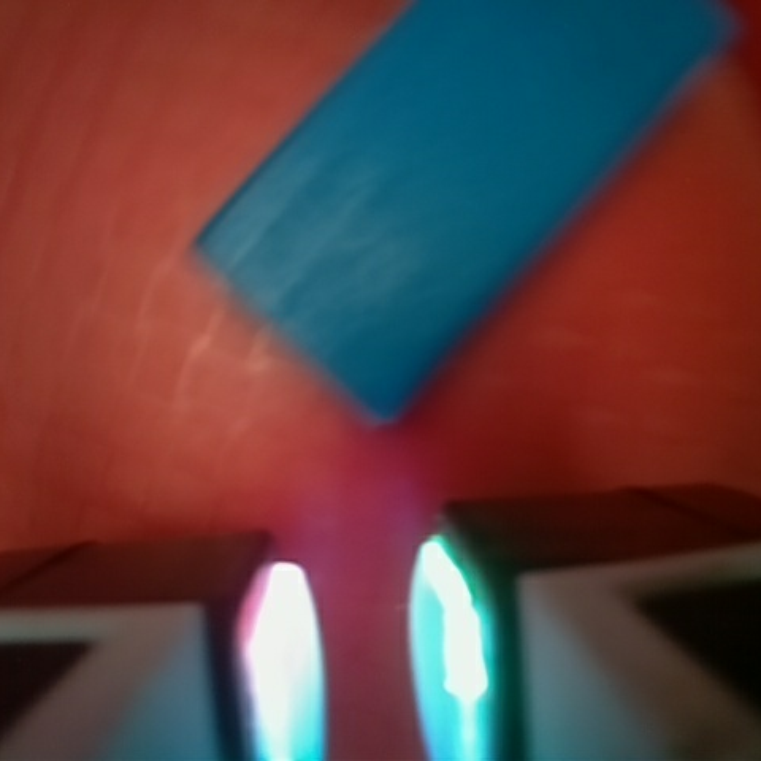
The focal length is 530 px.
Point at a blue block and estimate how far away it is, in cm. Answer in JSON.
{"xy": [403, 206], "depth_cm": 7.5}
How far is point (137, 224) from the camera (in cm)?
7.8
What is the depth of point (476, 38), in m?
0.076
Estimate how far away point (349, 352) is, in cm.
7.5
